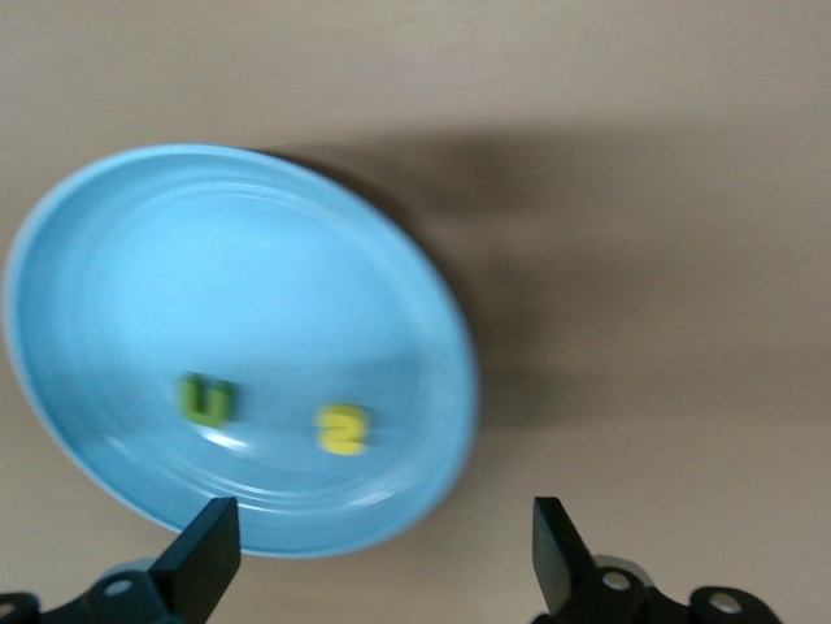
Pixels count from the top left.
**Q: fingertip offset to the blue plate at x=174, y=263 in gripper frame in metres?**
Left: 0.091 m / up: 0.081 m / forward: 0.050 m.

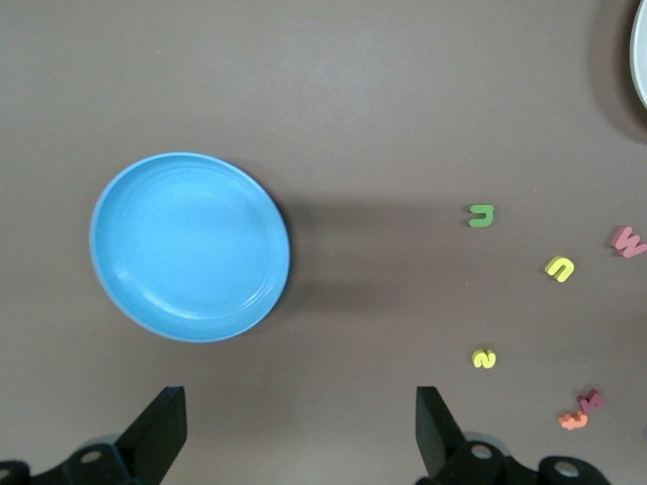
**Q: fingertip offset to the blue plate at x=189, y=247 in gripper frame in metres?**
Left: 0.133 m / up: 0.041 m / forward: 0.247 m.

